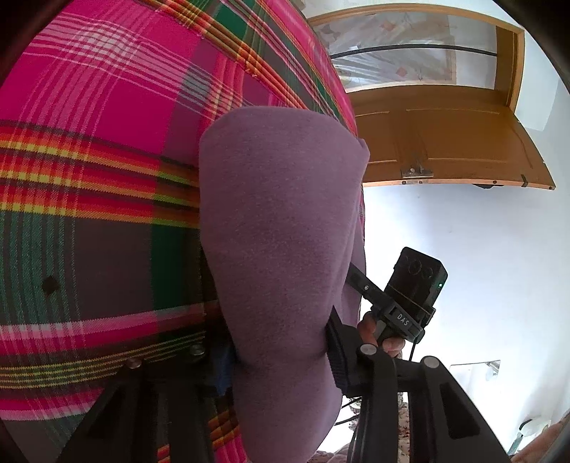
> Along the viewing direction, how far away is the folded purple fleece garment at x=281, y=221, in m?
0.087 meters
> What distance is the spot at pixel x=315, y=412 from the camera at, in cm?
9.5 centimeters
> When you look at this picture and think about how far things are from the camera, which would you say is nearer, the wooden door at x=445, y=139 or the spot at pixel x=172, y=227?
the spot at pixel x=172, y=227
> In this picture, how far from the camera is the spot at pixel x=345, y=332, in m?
0.095 meters
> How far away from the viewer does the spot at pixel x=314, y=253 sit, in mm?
91 millimeters
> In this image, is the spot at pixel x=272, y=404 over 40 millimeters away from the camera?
yes
